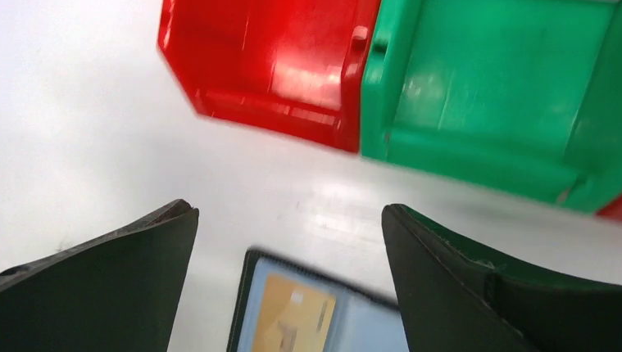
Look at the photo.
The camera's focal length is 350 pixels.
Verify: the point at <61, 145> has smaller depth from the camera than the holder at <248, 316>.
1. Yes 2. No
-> 2.
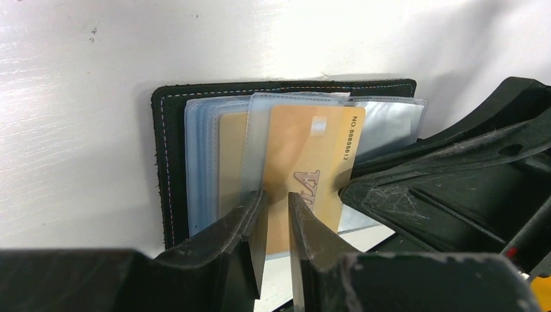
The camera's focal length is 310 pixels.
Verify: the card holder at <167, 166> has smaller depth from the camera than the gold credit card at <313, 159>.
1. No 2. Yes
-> 2.
